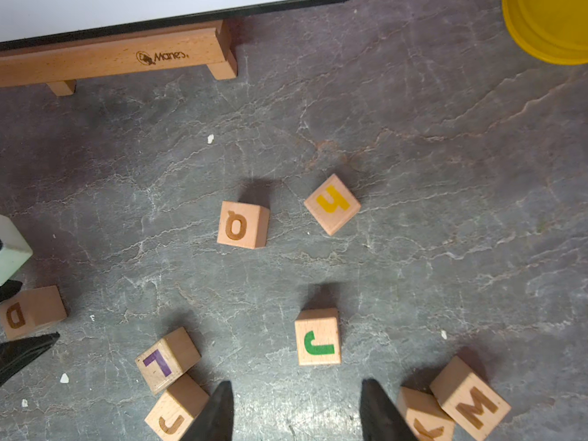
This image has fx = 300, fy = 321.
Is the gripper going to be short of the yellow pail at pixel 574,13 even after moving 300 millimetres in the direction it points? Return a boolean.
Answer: false
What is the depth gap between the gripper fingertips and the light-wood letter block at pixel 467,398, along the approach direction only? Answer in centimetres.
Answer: approx. 6.5 centimetres
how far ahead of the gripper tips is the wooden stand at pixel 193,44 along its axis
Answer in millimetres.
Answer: approx. 165 millimetres
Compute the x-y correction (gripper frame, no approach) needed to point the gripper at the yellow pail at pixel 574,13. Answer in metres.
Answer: right 0.164 metres, up 0.115 metres
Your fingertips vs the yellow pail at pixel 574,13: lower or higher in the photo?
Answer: lower
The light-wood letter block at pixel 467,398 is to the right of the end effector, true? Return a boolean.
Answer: true
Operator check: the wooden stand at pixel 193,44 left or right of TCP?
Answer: left
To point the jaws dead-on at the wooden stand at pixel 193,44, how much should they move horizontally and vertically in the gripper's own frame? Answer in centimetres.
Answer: left 6.8 centimetres, up 10.1 centimetres
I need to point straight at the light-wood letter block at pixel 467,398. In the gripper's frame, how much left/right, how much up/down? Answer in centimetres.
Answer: right 10.9 centimetres, down 8.7 centimetres
